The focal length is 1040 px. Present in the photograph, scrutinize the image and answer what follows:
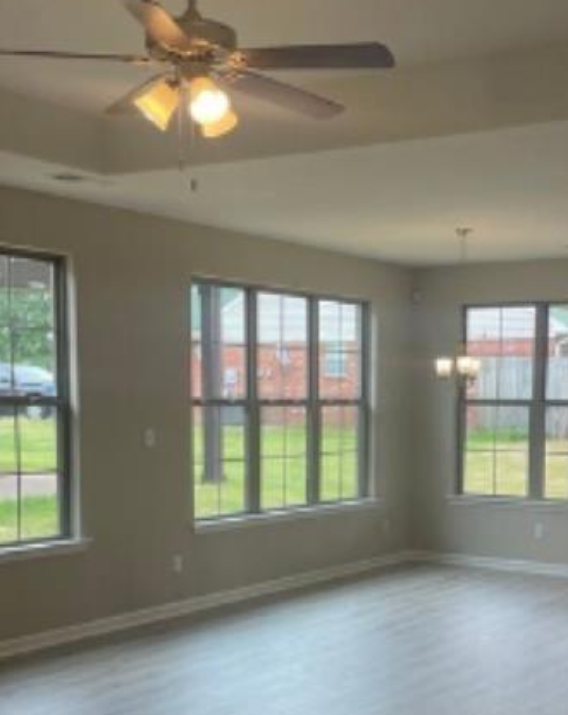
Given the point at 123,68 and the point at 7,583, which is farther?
the point at 7,583

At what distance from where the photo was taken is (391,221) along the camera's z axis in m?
6.83

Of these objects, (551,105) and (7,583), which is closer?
(551,105)

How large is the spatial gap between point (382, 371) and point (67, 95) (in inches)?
174

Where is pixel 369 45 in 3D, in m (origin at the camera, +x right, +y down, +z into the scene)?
(0.24, -0.84, 2.94)

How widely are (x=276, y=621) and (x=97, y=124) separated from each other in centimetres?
321

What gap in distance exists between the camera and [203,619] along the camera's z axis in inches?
267

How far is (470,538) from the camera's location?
8.97 meters

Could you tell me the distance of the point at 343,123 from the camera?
483 centimetres

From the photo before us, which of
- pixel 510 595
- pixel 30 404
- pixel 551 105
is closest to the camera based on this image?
pixel 551 105

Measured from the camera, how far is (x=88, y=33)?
14.2 feet

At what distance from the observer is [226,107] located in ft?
10.3

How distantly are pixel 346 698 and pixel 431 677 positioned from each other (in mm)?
597

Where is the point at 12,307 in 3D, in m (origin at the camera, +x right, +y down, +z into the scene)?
(-1.54, -0.27, 6.20)

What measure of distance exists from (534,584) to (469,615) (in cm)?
137

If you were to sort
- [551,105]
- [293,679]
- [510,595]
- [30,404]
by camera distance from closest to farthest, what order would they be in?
[551,105] < [293,679] < [30,404] < [510,595]

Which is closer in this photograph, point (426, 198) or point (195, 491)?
point (426, 198)

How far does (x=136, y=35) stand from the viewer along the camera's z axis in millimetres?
4380

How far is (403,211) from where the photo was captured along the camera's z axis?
6.43 metres

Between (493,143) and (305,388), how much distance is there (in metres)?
3.92

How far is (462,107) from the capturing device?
4.47 m

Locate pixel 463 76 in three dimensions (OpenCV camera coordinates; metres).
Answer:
(0.76, -1.17, 4.48)

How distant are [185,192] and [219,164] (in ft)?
2.50
